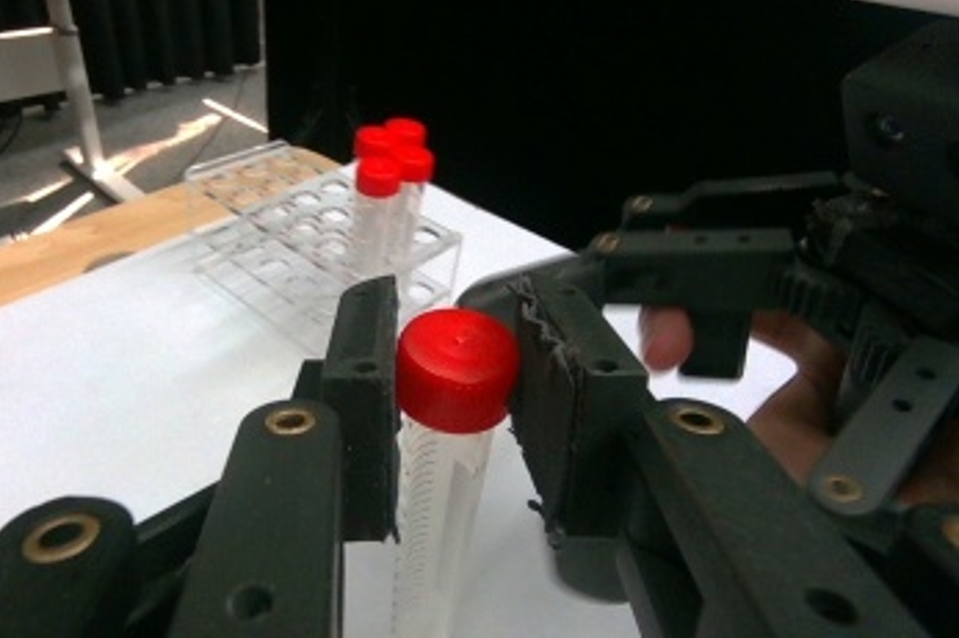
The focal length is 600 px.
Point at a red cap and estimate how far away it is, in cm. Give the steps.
Pixel: (435, 371)
Endpoints: (457, 310), (457, 432)
Apparent size = 432 - 310 = 122 px
True size ≈ 1.8 cm
Depth = focal length * true size / apparent size = 600 * 1.8 / 122 = 8.9 cm
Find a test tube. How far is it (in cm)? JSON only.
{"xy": [479, 371], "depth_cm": 8.6}
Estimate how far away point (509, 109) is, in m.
1.132
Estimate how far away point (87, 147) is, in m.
1.622
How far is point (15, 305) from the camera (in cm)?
35.9
